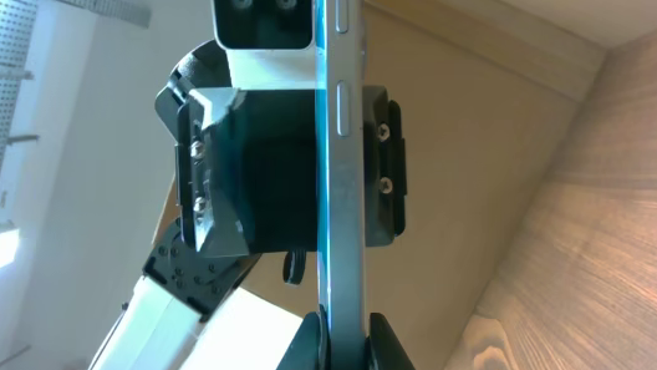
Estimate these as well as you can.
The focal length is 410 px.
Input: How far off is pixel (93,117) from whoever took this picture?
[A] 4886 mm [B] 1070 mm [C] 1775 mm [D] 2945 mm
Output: D
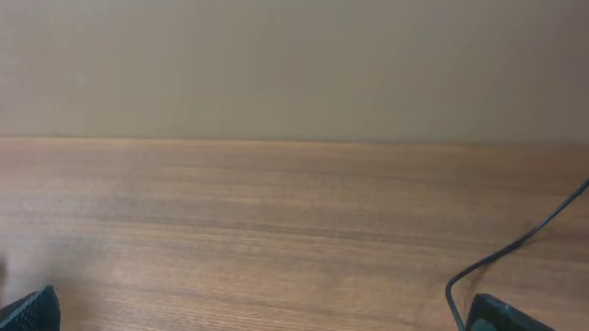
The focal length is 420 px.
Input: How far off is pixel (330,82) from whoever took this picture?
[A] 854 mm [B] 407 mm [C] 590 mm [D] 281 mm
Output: C
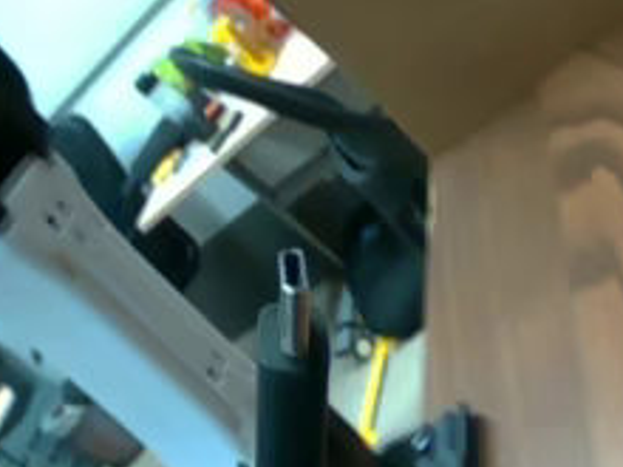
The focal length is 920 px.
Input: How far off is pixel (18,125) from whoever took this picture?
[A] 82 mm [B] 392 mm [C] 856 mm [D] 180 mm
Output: B
